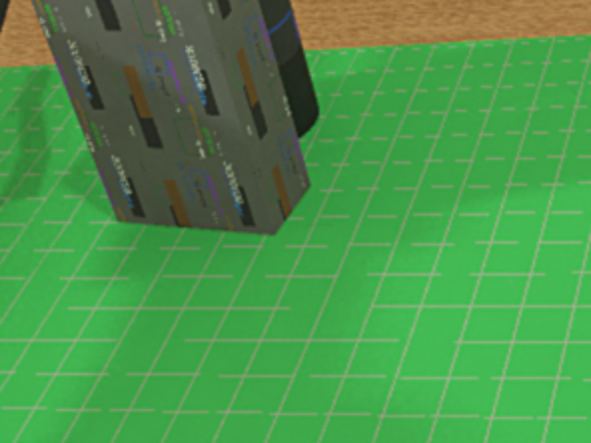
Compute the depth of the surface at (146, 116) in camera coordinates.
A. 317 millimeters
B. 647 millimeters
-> B. 647 millimeters
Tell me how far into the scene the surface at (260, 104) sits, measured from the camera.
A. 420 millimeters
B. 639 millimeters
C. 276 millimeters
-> B. 639 millimeters
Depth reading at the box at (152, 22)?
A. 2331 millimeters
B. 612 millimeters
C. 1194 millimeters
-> B. 612 millimeters
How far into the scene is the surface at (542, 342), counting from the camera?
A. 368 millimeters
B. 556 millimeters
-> B. 556 millimeters
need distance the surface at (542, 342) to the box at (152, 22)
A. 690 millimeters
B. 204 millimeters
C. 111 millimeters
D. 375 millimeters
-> B. 204 millimeters
